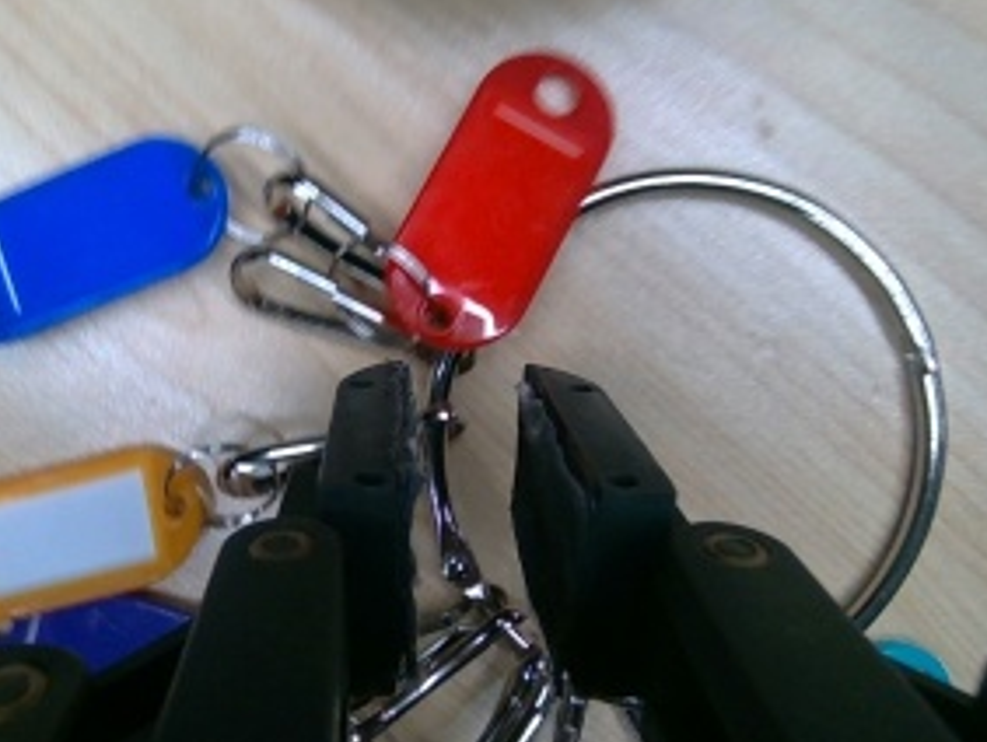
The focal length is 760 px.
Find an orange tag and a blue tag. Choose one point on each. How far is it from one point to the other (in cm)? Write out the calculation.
Orange tag: at (43, 537), depth ≈ 12.0 cm
Blue tag: at (71, 236), depth ≈ 11.3 cm
Gap across the image ≈ 4.7 cm
Depth gap = 12.0 − 11.3 = 0.7 cm
Distance = √(gap across the image² + depth gap²) = √(4.7² + 0.7²) = 4.8 cm
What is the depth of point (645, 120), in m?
0.117
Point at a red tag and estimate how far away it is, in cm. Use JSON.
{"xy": [502, 194], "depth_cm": 11.2}
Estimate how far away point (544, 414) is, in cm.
9.0
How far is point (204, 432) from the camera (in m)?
0.122
